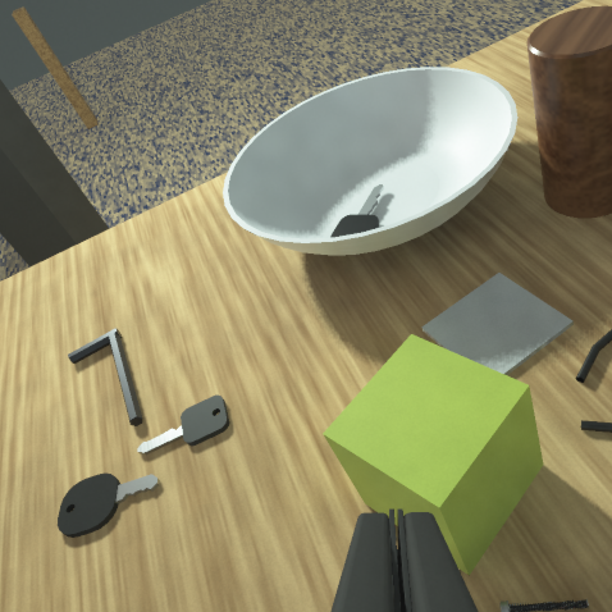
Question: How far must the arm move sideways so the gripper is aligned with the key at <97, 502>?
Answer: left: 12.1 centimetres

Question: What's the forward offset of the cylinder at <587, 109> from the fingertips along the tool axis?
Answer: 17.4 centimetres

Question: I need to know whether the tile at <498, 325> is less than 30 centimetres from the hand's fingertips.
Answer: yes

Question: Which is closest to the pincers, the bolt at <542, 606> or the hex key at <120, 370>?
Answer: the bolt

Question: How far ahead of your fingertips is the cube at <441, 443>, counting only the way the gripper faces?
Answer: 6.4 centimetres

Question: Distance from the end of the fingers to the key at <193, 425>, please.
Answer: 18.2 centimetres

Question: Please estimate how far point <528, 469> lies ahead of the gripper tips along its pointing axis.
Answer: 8.6 centimetres

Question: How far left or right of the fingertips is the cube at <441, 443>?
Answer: right: 1.6 centimetres

